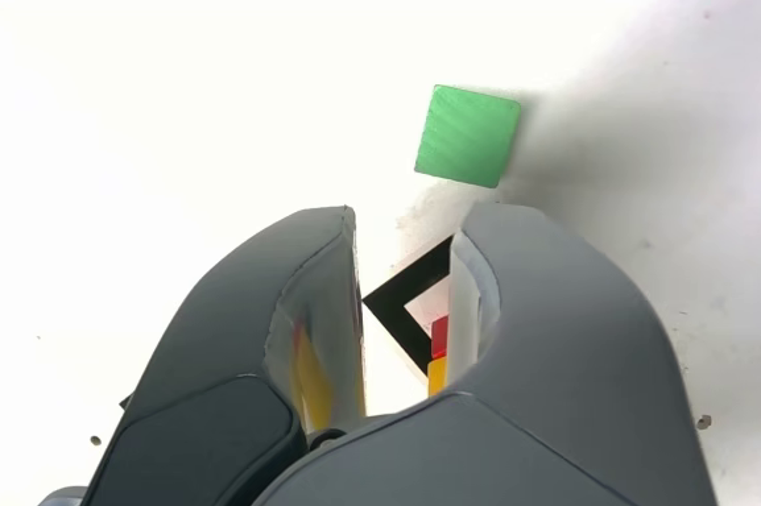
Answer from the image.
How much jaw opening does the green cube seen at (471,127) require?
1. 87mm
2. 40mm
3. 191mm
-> 2
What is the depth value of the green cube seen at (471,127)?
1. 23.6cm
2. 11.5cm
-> 1
